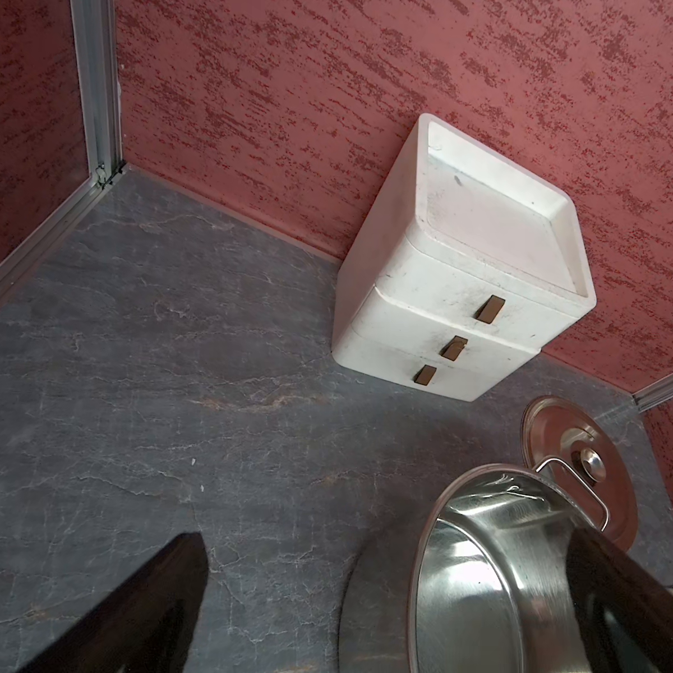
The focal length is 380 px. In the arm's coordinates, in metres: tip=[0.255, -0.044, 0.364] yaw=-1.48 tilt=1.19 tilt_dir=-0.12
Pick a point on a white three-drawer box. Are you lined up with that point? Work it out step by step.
White three-drawer box: at (464, 274)
Where the gripper would land if lowered straight down: (209, 624)
Gap right in the picture ≈ 0.164 m
Gap up in the picture ≈ 0.292 m
Picture right, in the arm's axes = (cos(yaw), sin(yaw)) = (cos(-1.48), sin(-1.48)) = (0.091, -0.996)
Picture up, in the arm's axes = (-sin(yaw), cos(yaw)) = (0.996, 0.091)
Move = gap right · picture right + gap up · picture up = 0.164 · (0.091, -0.996) + 0.292 · (0.996, 0.091) = (0.306, -0.137) m
New position = tip + move = (0.255, -0.044) + (0.306, -0.137) = (0.561, -0.181) m
Length of the move = √(0.306² + (-0.137)²) = 0.335 m
Lined up (within 0.02 m)? 0.335 ≥ 0.02, so no
